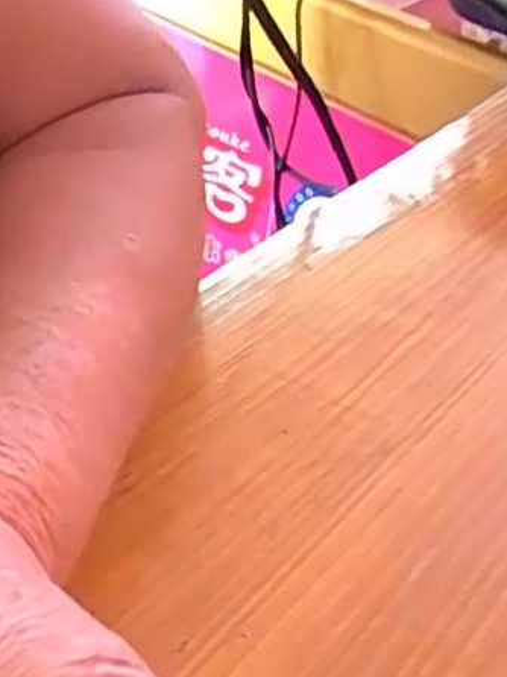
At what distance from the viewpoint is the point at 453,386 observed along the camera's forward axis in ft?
0.900

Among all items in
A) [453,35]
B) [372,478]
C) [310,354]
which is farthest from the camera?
[453,35]

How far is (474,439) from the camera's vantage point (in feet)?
0.853

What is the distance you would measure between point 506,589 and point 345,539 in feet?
0.127

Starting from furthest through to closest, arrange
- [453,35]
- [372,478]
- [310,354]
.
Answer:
[453,35] > [310,354] > [372,478]

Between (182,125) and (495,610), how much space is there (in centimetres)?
16.0

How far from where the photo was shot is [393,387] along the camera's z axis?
27.4 cm

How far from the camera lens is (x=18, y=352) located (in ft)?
0.592

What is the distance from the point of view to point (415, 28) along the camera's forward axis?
58.8cm

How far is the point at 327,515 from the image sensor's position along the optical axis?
0.780 ft

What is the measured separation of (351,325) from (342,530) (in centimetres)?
8.4

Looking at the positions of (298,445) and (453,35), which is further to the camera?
(453,35)

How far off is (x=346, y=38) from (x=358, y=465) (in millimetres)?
432

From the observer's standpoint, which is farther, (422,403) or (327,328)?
(327,328)

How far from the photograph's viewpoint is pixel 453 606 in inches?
8.57

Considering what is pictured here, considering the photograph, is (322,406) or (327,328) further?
(327,328)

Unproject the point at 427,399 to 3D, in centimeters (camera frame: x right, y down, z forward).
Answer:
(4.9, 1.7, 27.0)

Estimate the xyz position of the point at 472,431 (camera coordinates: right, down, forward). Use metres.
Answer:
(0.060, 0.026, 0.262)

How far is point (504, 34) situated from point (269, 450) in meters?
0.416

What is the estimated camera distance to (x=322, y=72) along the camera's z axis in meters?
0.633

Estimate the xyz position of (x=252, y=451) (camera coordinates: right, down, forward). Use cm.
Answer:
(0.0, 3.1, 25.4)

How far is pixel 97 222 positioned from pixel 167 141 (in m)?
0.052

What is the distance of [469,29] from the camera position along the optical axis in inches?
23.52
